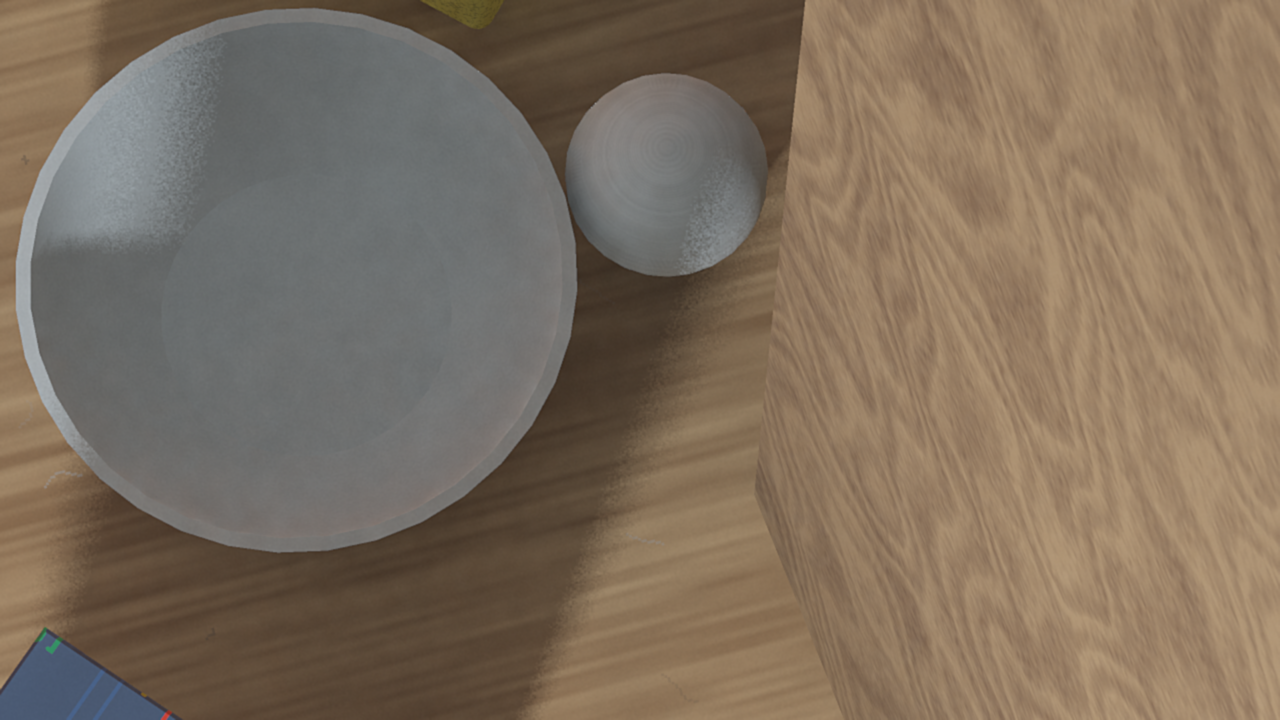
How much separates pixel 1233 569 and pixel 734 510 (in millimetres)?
497

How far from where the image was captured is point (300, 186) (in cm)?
106.2

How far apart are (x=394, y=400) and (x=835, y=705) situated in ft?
0.372

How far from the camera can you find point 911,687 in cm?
90.0

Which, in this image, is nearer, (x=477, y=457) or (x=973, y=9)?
(x=973, y=9)

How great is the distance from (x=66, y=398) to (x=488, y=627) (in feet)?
0.331

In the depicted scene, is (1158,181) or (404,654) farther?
(404,654)

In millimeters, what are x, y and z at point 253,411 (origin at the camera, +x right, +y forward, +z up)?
(-82, 1051, -11)

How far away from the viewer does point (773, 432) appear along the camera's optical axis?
969mm

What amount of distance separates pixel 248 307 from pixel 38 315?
50 mm

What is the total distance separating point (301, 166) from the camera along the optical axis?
106.2cm

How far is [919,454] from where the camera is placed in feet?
2.540

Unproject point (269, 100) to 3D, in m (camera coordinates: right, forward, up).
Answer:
(-0.079, 1.055, 0.055)

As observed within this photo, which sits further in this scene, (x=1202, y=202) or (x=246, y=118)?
(x=246, y=118)

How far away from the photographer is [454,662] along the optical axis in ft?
3.419

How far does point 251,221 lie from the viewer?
1060mm

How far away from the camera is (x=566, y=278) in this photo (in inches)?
40.33
